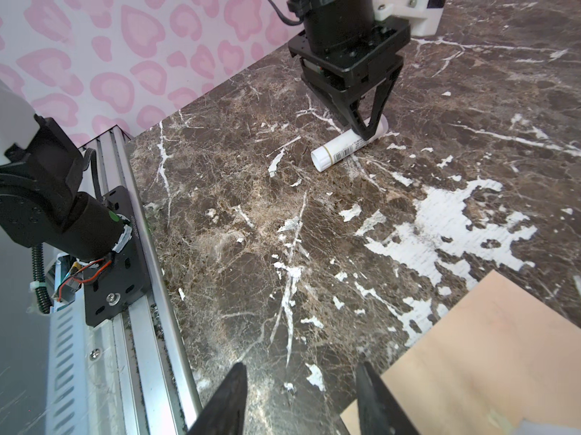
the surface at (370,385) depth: 3 inches
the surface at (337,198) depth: 11 inches
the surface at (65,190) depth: 9 inches
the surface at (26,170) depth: 8 inches
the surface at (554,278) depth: 7 inches
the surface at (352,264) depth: 9 inches
